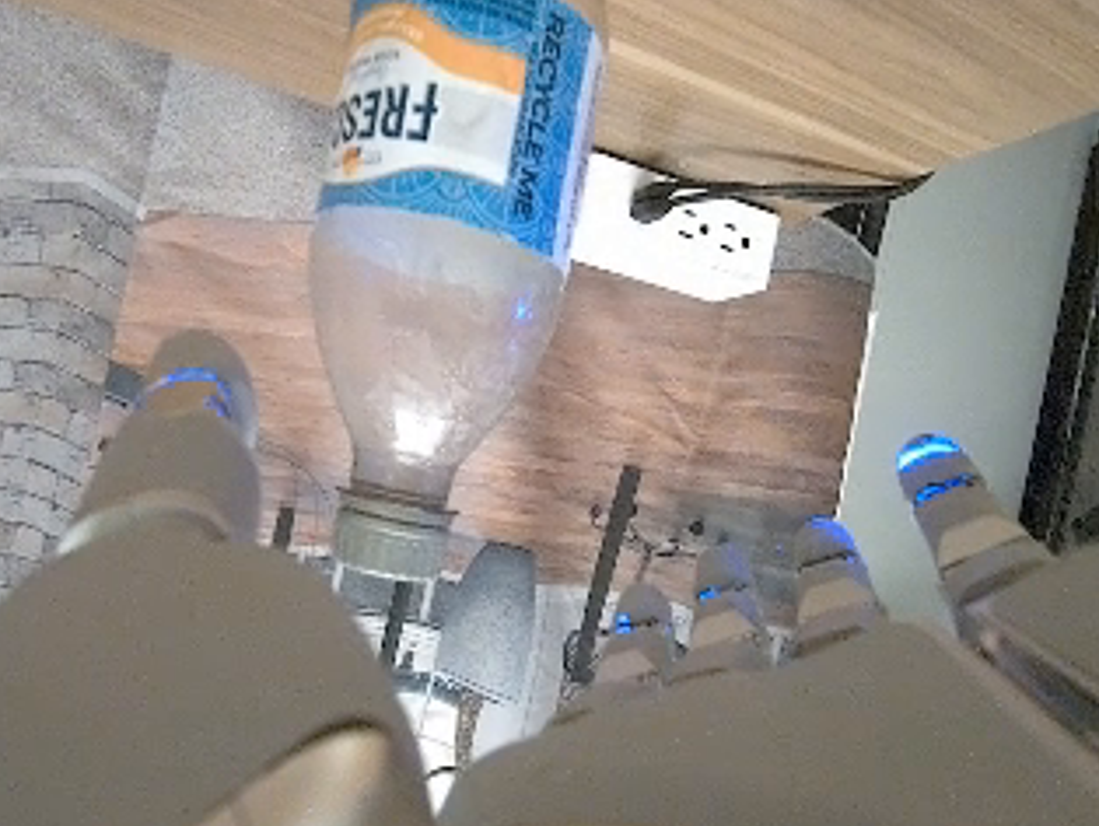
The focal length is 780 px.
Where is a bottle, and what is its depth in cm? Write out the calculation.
Position in the image: (477, 8)
Opposite edges: (329, 163), (574, 207)
Span in pixels = sqrt((574 - 329)^2 + (207 - 163)^2) = 249 px
Physical span ≈ 5.9 cm
Depth = focal length * physical span / span in pixels = 780 * 5.9 / 249 = 18.5 cm
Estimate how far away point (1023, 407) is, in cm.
154.6
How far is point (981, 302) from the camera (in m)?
1.517
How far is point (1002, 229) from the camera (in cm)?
151.9
